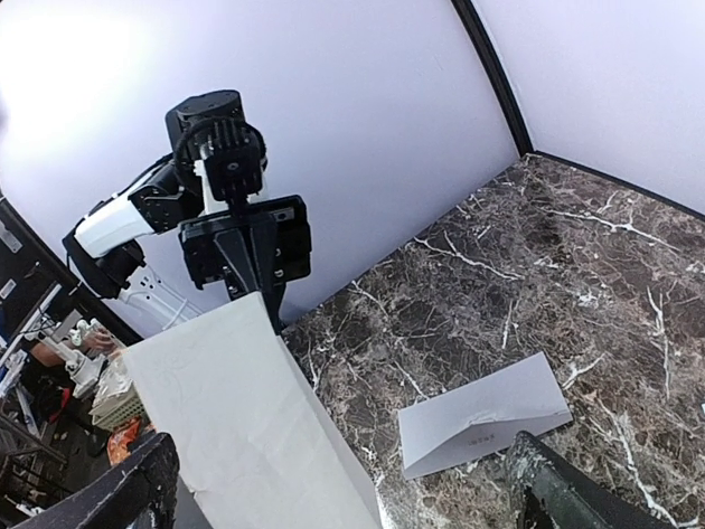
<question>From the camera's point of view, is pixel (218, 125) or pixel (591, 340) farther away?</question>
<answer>pixel (591, 340)</answer>
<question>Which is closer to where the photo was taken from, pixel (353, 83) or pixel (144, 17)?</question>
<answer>pixel (144, 17)</answer>
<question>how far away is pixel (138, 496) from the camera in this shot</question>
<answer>6.9 centimetres</answer>
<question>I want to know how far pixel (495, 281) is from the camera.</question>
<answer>60.2 centimetres</answer>
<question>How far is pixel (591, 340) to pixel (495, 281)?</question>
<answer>20.3 centimetres</answer>
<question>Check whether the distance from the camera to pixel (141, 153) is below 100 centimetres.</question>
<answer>yes</answer>
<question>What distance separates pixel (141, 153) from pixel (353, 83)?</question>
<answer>42.5 centimetres</answer>
